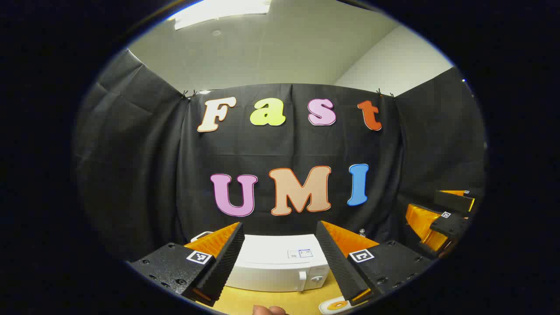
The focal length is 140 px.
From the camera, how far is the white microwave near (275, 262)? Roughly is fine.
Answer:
Approximately 329 millimetres.
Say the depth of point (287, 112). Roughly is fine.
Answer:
841 millimetres from the camera.
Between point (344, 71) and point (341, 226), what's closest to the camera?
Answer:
Point (341, 226) is closest.
